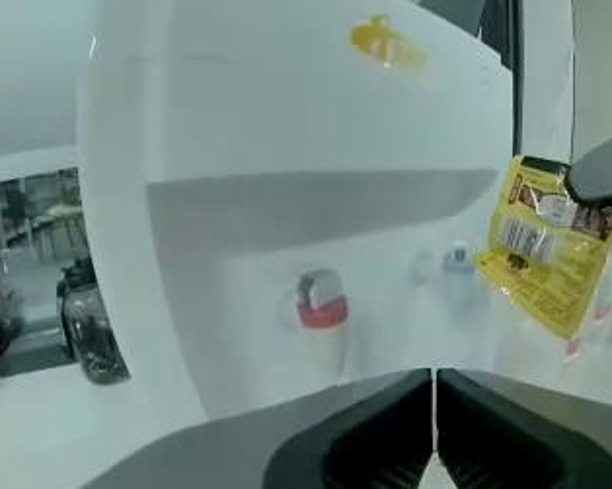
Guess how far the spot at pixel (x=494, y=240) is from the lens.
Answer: 6.1 inches.
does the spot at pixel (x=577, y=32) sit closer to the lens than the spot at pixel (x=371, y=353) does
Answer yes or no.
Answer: No.
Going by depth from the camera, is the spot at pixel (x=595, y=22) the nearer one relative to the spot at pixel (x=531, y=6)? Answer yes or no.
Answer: Yes.
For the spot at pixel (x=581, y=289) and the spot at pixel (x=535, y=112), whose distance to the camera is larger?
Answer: The spot at pixel (x=535, y=112).
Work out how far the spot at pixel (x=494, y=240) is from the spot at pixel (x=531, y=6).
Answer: 64.4 inches.
